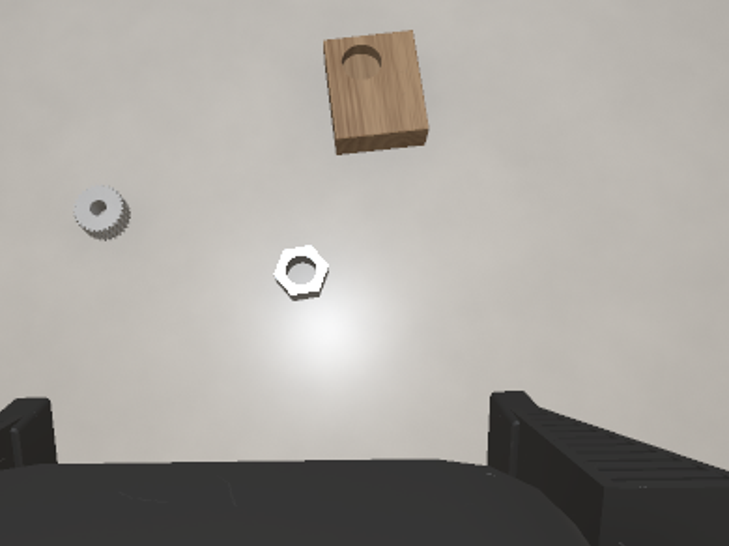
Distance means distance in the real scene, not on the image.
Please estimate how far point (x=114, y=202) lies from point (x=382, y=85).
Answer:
0.164 m.
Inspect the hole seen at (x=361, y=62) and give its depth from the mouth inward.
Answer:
0.009 m.
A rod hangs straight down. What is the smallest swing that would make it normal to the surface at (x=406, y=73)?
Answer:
0°.
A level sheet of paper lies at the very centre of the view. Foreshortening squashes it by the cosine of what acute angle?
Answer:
17°.
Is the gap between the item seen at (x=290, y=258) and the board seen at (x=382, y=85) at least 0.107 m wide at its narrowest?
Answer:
No.
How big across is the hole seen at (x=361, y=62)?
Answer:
0.023 m.
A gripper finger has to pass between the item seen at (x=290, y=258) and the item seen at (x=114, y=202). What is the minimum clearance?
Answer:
0.092 m.
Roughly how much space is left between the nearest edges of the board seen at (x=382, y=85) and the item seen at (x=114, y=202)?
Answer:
0.123 m.
